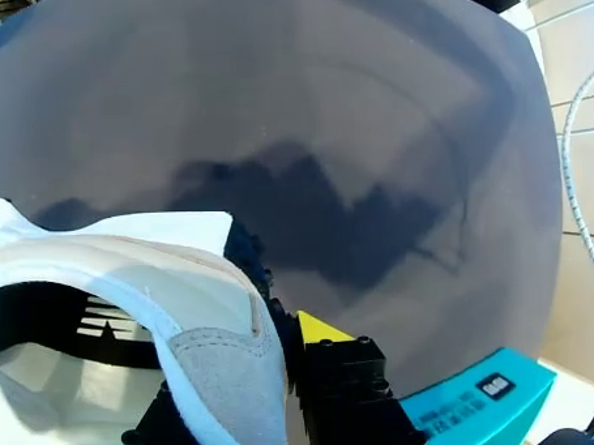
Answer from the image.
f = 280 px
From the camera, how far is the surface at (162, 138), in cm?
24 centimetres
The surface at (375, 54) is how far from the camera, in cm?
28 centimetres
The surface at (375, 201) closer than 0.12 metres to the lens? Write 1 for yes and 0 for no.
0
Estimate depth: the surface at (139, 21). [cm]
21 centimetres
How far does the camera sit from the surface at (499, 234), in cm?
34 centimetres
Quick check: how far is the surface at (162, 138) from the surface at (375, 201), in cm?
23 centimetres
